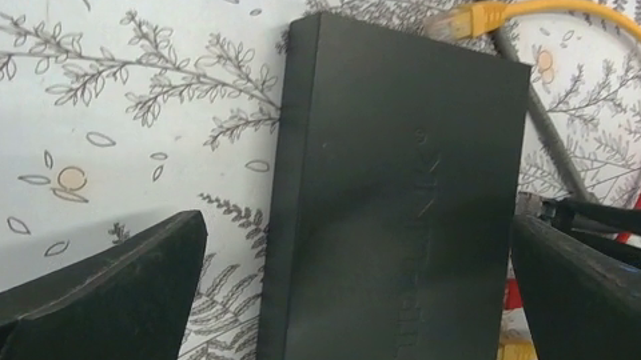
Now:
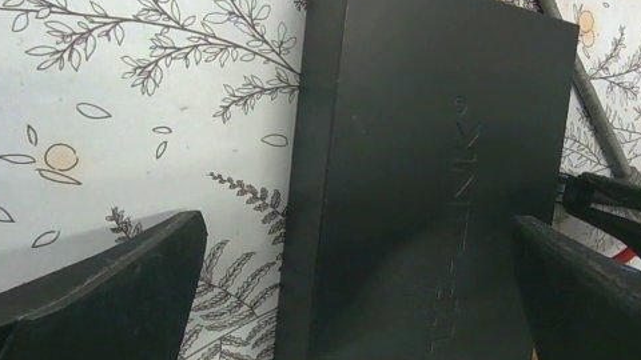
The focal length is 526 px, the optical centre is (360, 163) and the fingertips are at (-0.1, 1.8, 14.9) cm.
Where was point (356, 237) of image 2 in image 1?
[327, 250]
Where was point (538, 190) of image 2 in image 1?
[497, 211]
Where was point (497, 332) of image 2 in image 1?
[461, 341]
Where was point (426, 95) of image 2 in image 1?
[389, 126]
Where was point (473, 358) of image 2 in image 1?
out of view
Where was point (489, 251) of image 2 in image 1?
[451, 266]
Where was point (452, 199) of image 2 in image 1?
[415, 218]
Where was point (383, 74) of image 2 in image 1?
[350, 108]
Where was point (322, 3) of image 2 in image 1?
[299, 47]
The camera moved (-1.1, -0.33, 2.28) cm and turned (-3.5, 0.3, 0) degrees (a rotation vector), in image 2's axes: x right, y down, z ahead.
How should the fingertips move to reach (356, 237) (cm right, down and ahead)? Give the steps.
Same point in image 1: (327, 250)
Lens distortion: small
With the camera's turn undone = (327, 250) rotated by (3.5, -0.3, 0) degrees = (325, 217)
Shift in x = 325 − 356 = -31 px
Pixels from centre = 325 − 360 = -35 px
Depth = (focal length × move right − pixels from centre × move ahead) ÷ shift = (526 × (-1.1) − (-35) × 2.28) ÷ (-31) = (-578.6 − (-79.8)) ÷ (-31) = -498.8 ÷ (-31) = 16.1 cm
Right of the camera = (x − centre x) × depth ÷ focal length = (356 − 360) × 16.1 ÷ 526 = -0.1 cm
Down from the camera = (y − centre y) × depth ÷ focal length = (237 − 163) × 16.1 ÷ 526 = 2.3 cm
From the fingertips = (right, down, depth) − fingertips = (-0.1, 2.3, 16.1) − (-0.1, 1.8, 14.9) = (0.0, 0.5, 1.2) cm
Between the fingers? maybe
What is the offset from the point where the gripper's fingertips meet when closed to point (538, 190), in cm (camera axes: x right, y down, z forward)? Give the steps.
Same point in image 1: (497, 211)
Lens distortion: small
With the camera's turn undone = (497, 211) rotated by (3.5, -0.3, 0) degrees = (494, 179)
Shift in x = 494 − 538 = -44 px
Pixels from centre = 494 − 360 = 134 px
Depth = (focal length × move right − pixels from centre × move ahead) ÷ shift = (526 × (-1.1) − 134 × 2.28) ÷ (-44) = (-578.6 − 305.52) ÷ (-44) = -884.12 ÷ (-44) = 20.1 cm
Right of the camera = (x − centre x) × depth ÷ focal length = (538 − 360) × 20.1 ÷ 526 = 6.8 cm
Down from the camera = (y − centre y) × depth ÷ focal length = (190 − 163) × 20.1 ÷ 526 = 1.0 cm
From the fingertips = (right, down, depth) − fingertips = (6.8, 1.0, 20.1) − (-0.1, 1.8, 14.9) = (6.9, -0.8, 5.2) cm
Between the fingers? no
